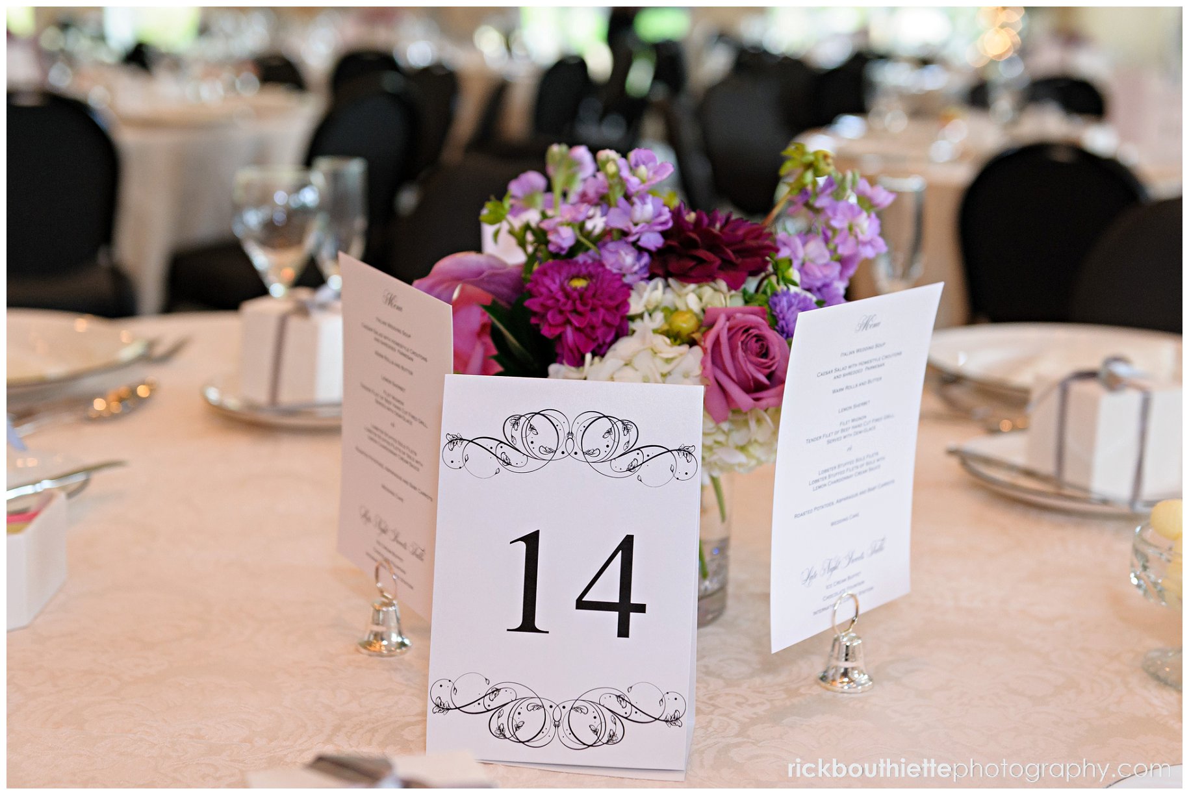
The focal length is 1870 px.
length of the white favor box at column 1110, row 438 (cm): 10
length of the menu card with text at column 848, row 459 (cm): 18
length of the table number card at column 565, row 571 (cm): 19
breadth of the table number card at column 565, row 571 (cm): 13
